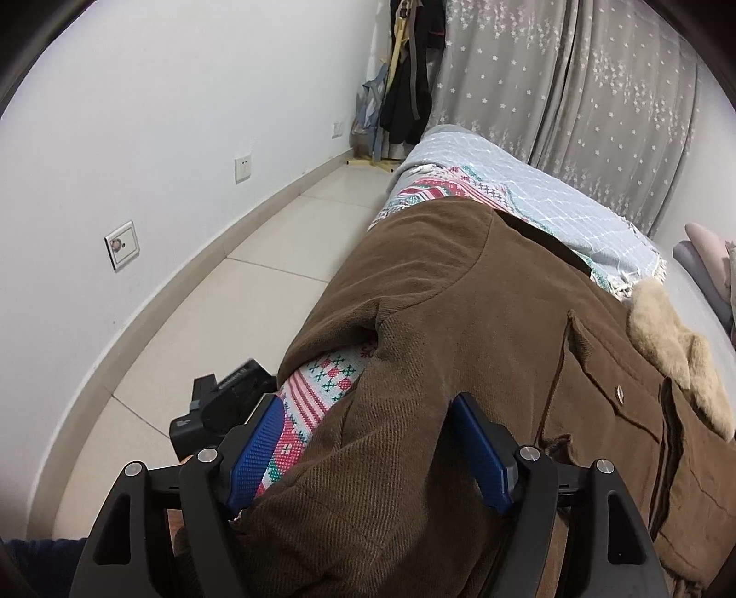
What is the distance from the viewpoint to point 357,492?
7.0 centimetres

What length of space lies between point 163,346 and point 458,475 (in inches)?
27.72

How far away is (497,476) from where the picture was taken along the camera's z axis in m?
0.06

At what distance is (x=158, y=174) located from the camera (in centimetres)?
48.6

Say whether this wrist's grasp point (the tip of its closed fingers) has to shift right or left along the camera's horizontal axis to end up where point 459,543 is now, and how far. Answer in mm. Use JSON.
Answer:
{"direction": "right", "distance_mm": 32}

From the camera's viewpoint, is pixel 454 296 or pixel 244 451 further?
pixel 454 296

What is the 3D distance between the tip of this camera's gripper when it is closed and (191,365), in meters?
0.57

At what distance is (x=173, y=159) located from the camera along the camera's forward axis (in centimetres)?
51.3

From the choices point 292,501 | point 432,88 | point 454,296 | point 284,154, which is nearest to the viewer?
point 292,501

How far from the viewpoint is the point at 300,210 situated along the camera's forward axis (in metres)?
1.05

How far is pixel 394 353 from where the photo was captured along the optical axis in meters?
0.11

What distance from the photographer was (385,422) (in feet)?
0.28

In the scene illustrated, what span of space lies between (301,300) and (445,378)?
643 millimetres

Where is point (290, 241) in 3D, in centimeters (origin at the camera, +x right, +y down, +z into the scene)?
(-26.2, -26.6, 89.1)

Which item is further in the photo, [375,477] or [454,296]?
[454,296]

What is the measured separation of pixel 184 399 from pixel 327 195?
102.0 centimetres

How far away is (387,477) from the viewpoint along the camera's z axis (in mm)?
74

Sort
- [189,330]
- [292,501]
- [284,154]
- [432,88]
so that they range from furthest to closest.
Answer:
[432,88], [284,154], [189,330], [292,501]

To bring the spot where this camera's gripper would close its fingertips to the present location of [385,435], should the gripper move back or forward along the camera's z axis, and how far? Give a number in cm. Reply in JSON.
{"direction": "back", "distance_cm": 4.7}

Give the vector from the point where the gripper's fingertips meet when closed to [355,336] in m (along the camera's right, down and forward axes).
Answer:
(-0.008, -0.029, 0.006)

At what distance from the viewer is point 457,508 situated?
0.276 ft

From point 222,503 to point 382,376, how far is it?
7.1cm

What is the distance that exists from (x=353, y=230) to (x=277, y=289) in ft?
1.30

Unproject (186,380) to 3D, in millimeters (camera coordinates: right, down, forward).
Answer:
(-399, 126, 514)

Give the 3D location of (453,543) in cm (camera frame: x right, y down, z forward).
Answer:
(3.1, 8.1, 7.7)

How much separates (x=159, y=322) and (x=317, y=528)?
78.0 cm
